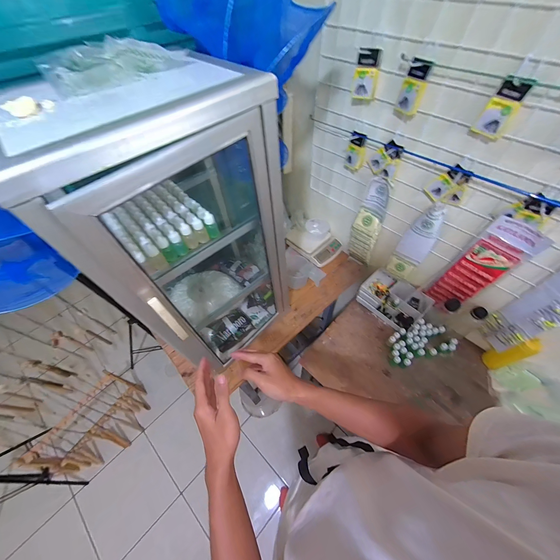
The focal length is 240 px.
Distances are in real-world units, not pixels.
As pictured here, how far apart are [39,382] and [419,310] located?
157.9cm

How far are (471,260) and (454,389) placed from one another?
0.422 m

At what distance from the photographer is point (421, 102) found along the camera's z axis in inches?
22.07

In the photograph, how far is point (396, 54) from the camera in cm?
53.7

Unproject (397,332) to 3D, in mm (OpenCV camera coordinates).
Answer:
(425, 190, 880)

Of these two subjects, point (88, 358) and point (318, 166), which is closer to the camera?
point (318, 166)

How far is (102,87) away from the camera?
1.149ft

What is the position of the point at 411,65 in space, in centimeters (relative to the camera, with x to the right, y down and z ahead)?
(28.0, -45.8, 52.0)

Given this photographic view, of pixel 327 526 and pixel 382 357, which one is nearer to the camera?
pixel 327 526

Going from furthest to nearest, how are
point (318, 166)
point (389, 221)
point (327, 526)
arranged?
1. point (318, 166)
2. point (389, 221)
3. point (327, 526)

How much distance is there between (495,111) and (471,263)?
36.6cm

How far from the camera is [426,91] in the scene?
0.542m

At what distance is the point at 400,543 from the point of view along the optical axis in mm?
240

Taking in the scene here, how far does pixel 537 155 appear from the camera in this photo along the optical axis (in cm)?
47.7

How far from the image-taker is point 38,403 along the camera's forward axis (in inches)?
42.03

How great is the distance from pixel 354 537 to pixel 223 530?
0.193 m

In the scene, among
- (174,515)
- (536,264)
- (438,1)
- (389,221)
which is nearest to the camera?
(438,1)

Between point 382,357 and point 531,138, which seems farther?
point 382,357

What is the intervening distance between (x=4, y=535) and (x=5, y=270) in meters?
1.578

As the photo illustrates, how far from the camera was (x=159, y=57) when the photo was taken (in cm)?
38.2

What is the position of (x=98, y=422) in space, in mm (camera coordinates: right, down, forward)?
(-962, 752, 1289)

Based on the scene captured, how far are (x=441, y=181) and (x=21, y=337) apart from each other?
1497 millimetres

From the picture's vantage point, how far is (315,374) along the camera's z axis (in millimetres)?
851
